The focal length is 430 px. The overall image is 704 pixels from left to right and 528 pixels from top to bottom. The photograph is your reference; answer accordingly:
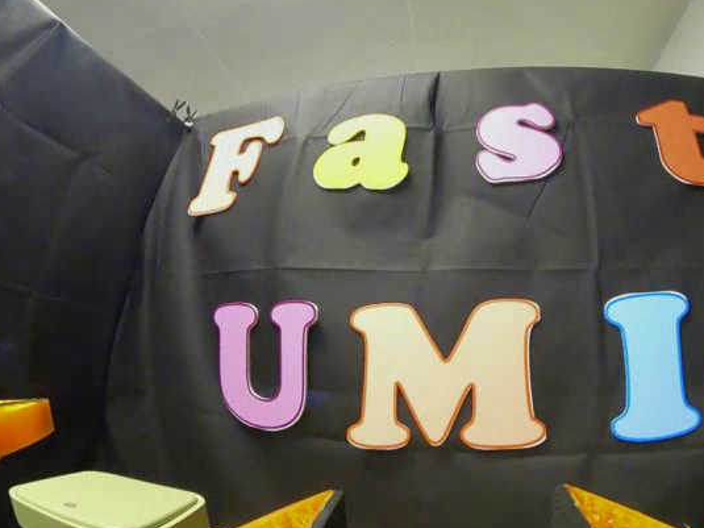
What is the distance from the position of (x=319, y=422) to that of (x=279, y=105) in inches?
38.61

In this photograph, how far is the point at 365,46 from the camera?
88.46 inches

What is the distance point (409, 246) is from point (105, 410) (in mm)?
909

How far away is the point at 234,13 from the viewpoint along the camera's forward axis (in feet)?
6.39

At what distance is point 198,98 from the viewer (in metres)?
2.76

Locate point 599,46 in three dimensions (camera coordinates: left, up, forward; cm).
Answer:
(-138.4, 158.7, 193.0)

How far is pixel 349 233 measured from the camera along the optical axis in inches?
34.58

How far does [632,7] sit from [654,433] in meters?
2.48

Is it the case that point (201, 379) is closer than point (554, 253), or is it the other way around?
point (554, 253)

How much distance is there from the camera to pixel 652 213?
0.66m

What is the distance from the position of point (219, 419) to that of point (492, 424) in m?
0.56

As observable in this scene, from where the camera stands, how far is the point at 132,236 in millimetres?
1079

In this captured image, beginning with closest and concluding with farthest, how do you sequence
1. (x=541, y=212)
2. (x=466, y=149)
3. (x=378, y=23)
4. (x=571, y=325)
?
(x=571, y=325)
(x=541, y=212)
(x=466, y=149)
(x=378, y=23)

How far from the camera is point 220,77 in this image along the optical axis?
8.288 feet

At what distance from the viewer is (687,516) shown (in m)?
0.40

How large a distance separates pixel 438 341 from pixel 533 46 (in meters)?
2.33

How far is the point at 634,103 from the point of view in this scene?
804mm

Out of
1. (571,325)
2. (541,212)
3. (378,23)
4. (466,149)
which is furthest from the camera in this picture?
(378,23)

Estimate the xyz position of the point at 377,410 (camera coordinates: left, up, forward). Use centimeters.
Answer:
(-3.6, -29.5, 71.0)

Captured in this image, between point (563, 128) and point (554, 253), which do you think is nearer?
point (554, 253)

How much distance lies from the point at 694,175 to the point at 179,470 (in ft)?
4.42

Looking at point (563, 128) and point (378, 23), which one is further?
point (378, 23)

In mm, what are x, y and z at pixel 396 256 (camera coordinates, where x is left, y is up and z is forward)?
(-87, 18, 821)
